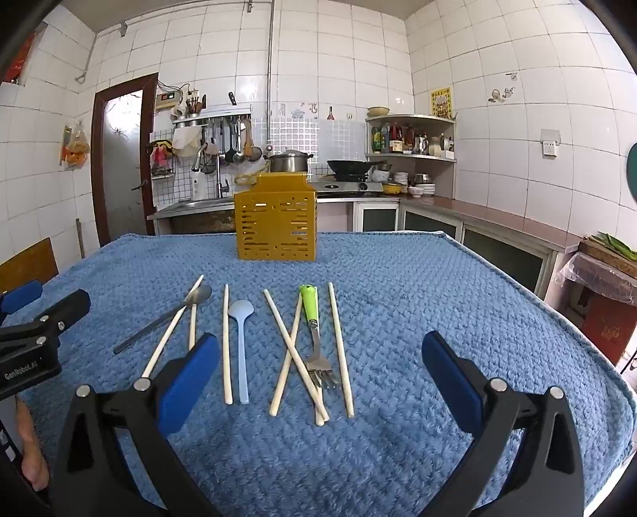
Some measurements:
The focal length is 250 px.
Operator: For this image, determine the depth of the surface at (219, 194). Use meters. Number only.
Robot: 1.564
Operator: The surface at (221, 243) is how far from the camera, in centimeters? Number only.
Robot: 55.7
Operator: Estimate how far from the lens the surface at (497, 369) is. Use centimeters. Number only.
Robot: 18.2
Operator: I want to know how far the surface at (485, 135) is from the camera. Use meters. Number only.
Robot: 1.225
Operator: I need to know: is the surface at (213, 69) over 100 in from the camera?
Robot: No
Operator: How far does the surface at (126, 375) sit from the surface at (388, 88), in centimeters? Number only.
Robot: 244.1
